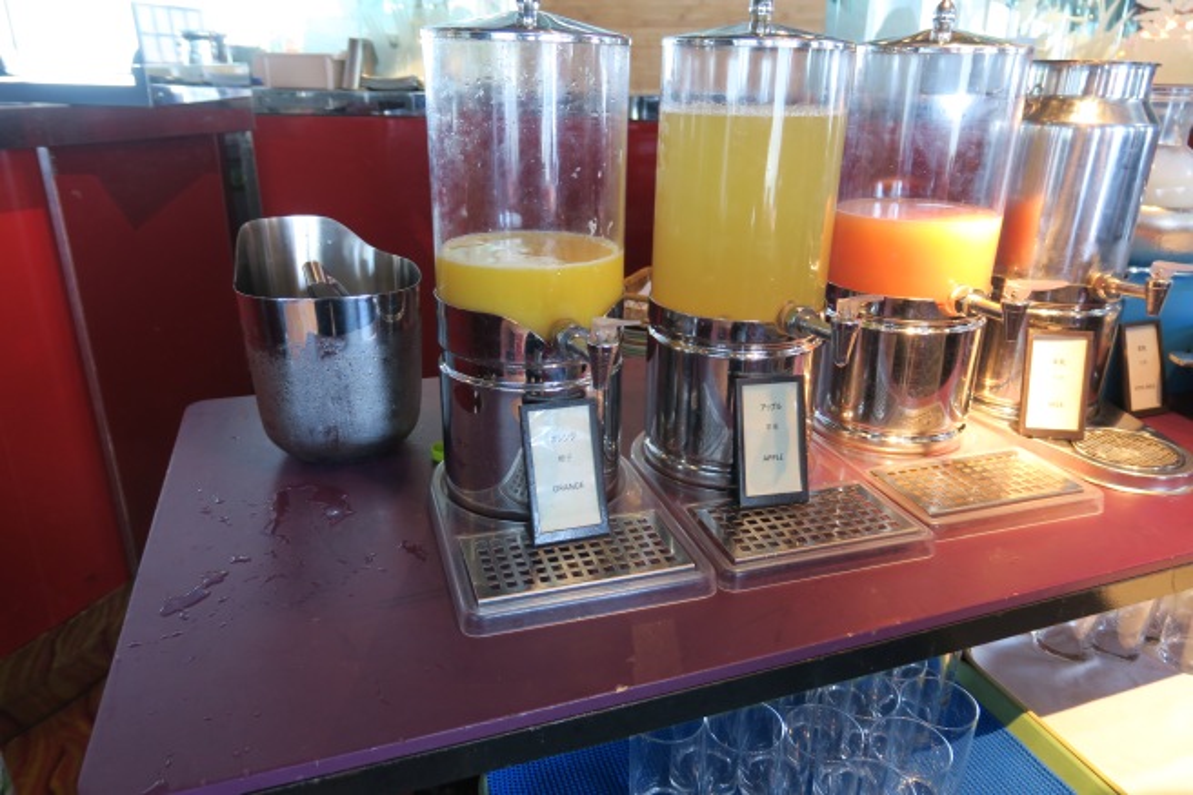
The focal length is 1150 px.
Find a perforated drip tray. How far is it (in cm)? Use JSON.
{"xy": [791, 526], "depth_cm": 111.1}
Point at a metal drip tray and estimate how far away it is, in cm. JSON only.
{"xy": [566, 568], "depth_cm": 102.7}
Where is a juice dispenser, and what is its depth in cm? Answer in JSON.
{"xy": [1073, 217], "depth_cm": 131.5}
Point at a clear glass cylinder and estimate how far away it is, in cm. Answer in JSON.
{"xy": [746, 168], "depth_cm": 110.0}
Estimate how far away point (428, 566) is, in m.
1.05
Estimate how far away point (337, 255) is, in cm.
134.7
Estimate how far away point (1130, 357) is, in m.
1.43
